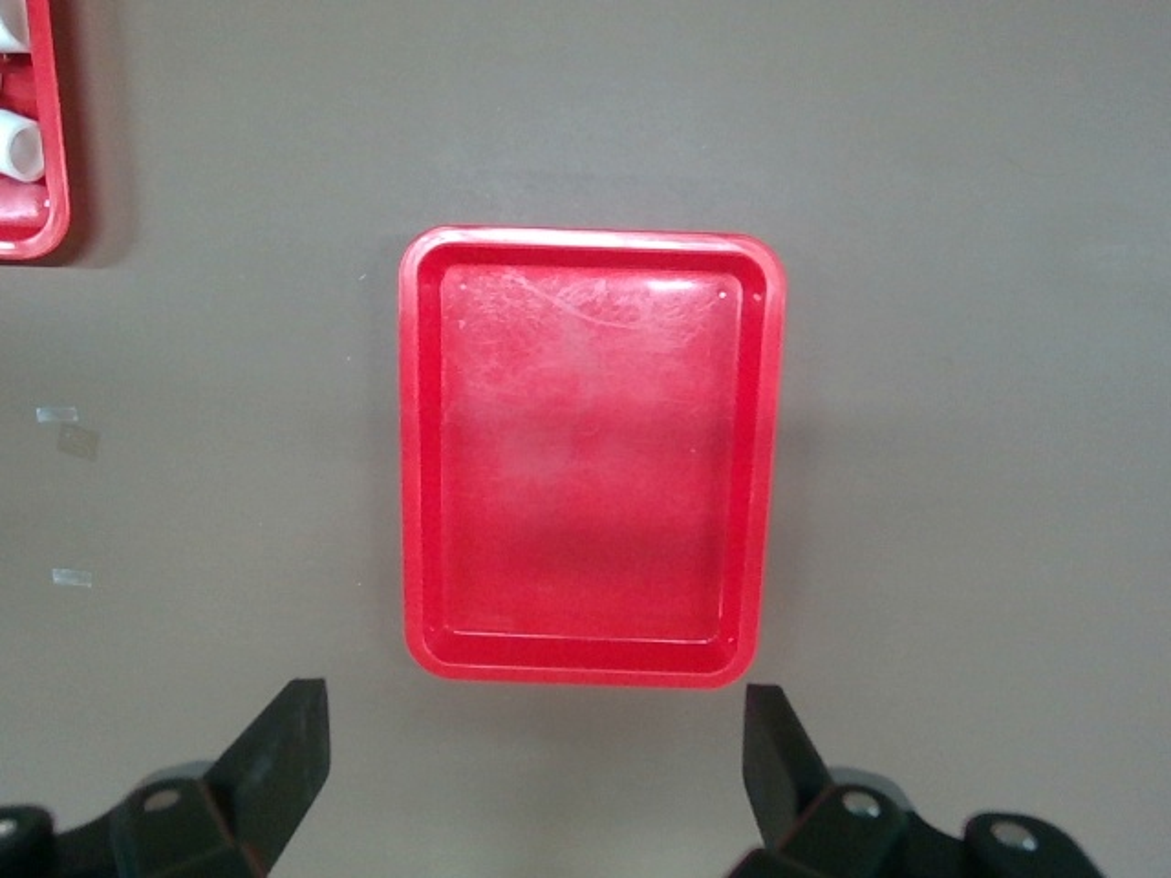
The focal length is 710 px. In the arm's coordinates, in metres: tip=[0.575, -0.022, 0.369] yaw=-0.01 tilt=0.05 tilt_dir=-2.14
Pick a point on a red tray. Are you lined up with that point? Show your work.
Red tray: pixel (591, 374)
Going straight down, the gripper lands at: (582, 445)
Error right in the image ≈ 0.006 m
Error up in the image ≈ 0.053 m
Image right, in the arm's axes = (cos(yaw), sin(yaw)) = (cos(-0.01), sin(-0.01)) = (1.000, -0.010)
Image up, in the arm's axes = (-sin(yaw), cos(yaw)) = (0.010, 1.000)
Move = error right × image right + error up × image up = 0.006 × (1.000, -0.010) + 0.053 × (0.010, 1.000) = (0.007, 0.053) m
Goal = tip + move = (0.575, -0.022) + (0.007, 0.053) = (0.582, 0.031) m
Distance to move = √(0.007² + 0.053²) = 0.053 m
Lined up (within 0.02 m)? 0.053 ≥ 0.02, so no
